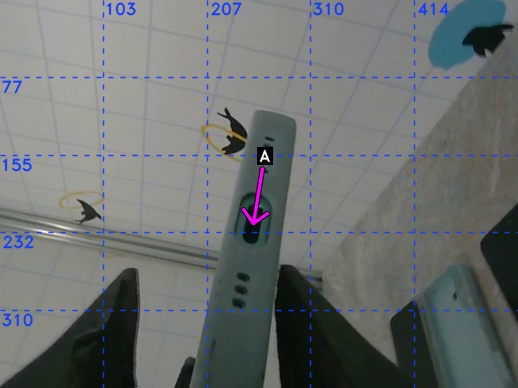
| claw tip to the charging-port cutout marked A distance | 2.0 cm |
